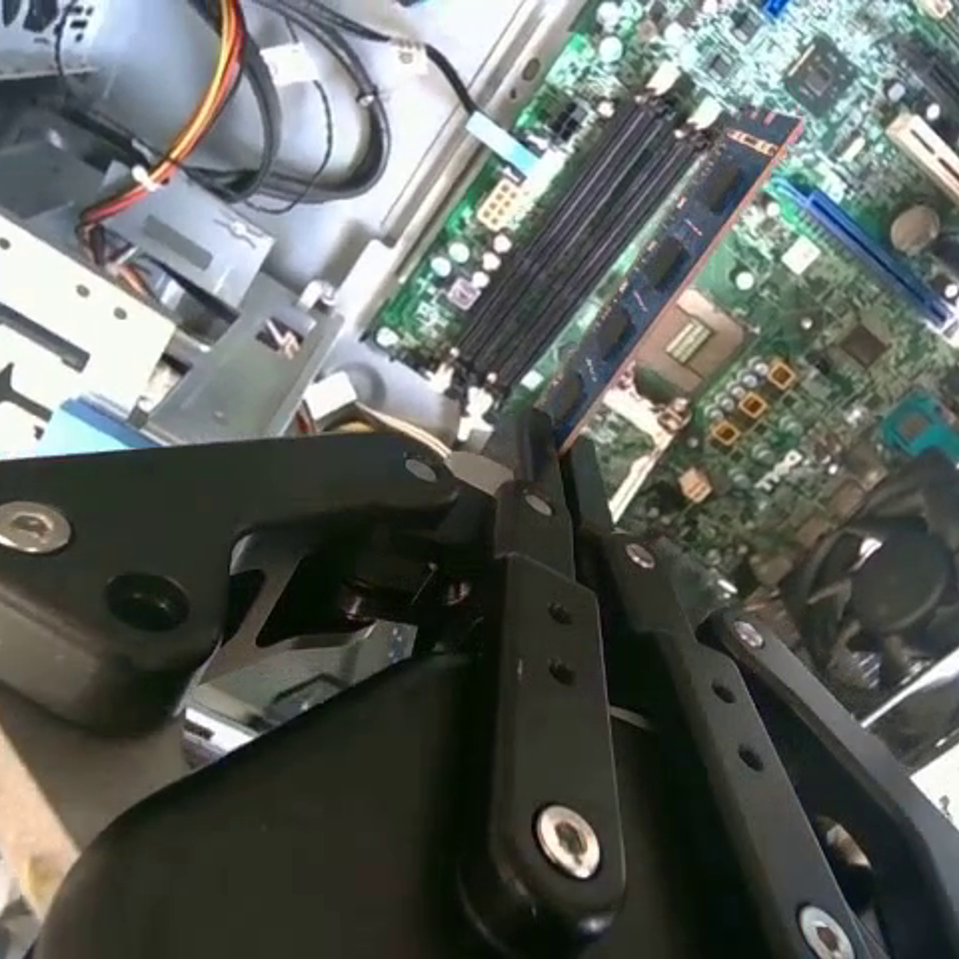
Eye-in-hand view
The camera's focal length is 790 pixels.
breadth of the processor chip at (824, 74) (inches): 1
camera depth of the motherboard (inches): 13
